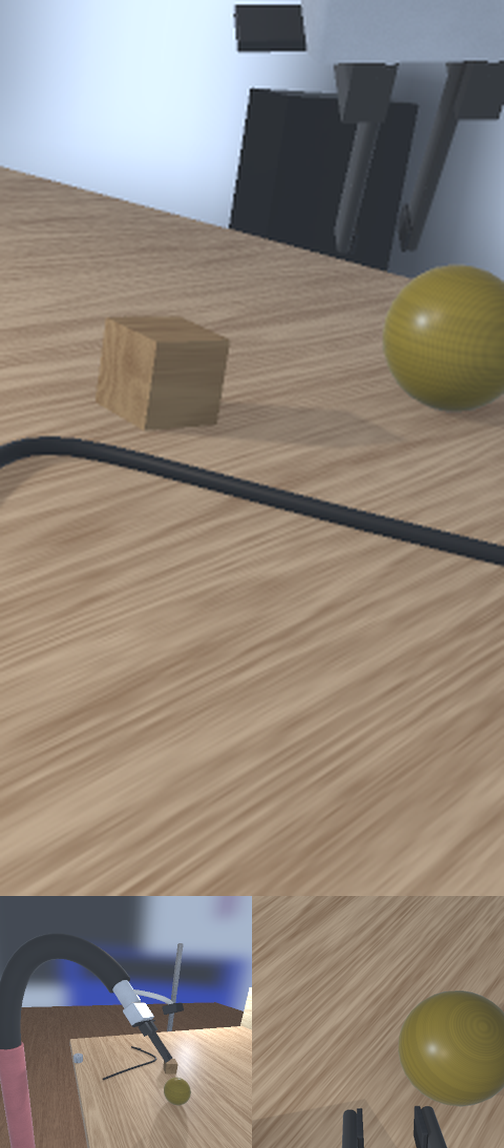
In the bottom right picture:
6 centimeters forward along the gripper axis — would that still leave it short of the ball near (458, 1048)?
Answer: nope
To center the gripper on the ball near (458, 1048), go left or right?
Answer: right
